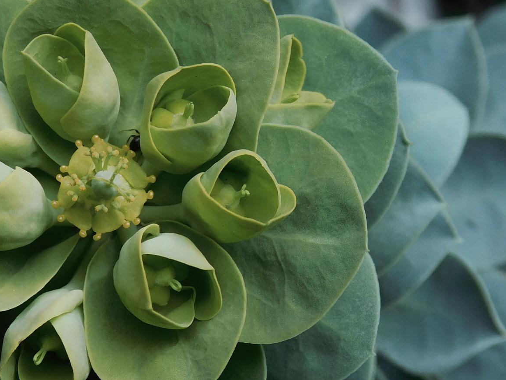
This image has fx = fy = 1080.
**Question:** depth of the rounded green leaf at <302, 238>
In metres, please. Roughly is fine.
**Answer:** 0.08

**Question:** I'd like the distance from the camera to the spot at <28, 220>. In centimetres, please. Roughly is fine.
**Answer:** 8

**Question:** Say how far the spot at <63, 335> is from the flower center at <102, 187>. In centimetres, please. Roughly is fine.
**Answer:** 1

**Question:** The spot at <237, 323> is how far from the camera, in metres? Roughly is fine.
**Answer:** 0.08

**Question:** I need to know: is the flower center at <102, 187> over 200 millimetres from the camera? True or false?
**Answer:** False

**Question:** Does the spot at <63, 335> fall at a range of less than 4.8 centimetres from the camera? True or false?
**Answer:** False

